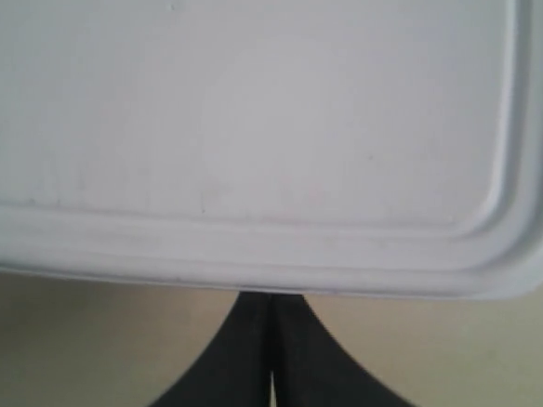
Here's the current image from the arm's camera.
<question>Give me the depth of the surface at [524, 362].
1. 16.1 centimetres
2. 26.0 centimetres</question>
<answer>1</answer>
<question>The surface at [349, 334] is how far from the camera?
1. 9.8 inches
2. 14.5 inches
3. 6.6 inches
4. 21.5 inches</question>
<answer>3</answer>
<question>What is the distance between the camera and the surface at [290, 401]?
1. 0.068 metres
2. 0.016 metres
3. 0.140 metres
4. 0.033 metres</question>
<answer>1</answer>
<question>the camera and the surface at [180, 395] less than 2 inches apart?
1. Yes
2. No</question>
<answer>2</answer>
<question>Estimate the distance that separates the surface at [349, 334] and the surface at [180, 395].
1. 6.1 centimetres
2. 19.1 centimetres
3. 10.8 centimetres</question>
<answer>3</answer>
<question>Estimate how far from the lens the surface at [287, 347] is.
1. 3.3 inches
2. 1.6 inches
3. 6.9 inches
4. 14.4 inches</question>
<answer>1</answer>
